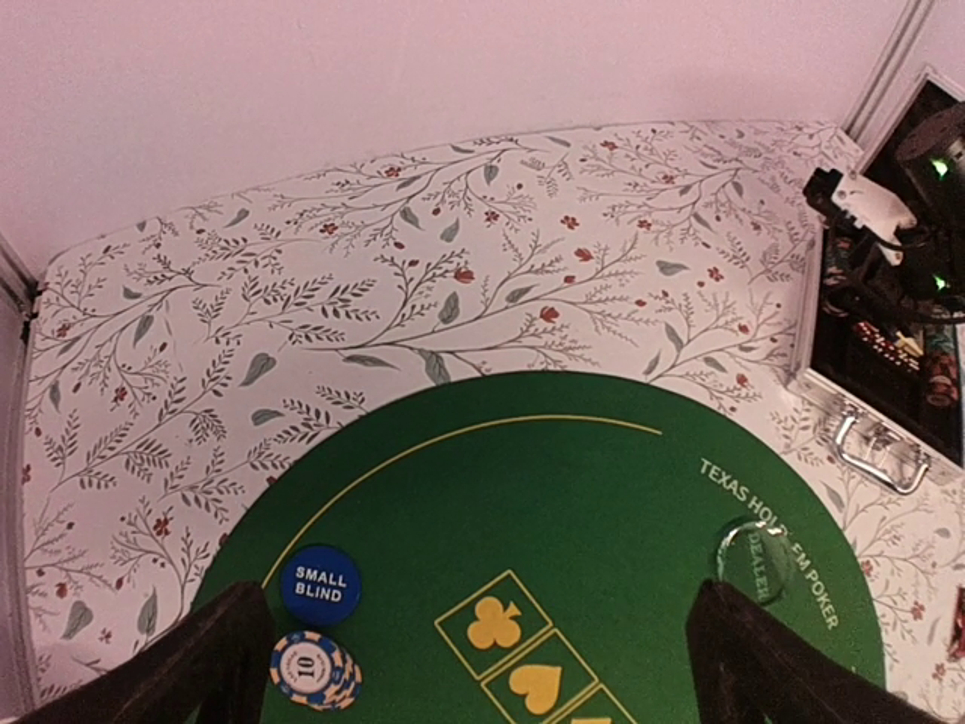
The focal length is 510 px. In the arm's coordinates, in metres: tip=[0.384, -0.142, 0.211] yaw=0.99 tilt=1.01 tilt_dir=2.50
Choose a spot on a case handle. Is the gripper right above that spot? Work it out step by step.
Case handle: pixel (863, 466)
Spot straight below the gripper: (449, 635)
Gap right in the image ≈ 0.327 m
Gap up in the image ≈ 0.094 m
Image right, in the arm's axes = (cos(yaw), sin(yaw)) = (cos(0.99), sin(0.99)) = (0.549, 0.836)
Image up, in the arm's axes = (-sin(yaw), cos(yaw)) = (-0.836, 0.549)
Move = gap right × image right + gap up × image up = 0.327 × (0.549, 0.836) + 0.094 × (-0.836, 0.549) = (0.101, 0.325) m
Goal = tip + move = (0.384, -0.142) + (0.101, 0.325) = (0.485, 0.183) m
Distance to move = √(0.101² + 0.325²) = 0.340 m
Lined up (within 0.02 m)? 0.340 ≥ 0.02, so no
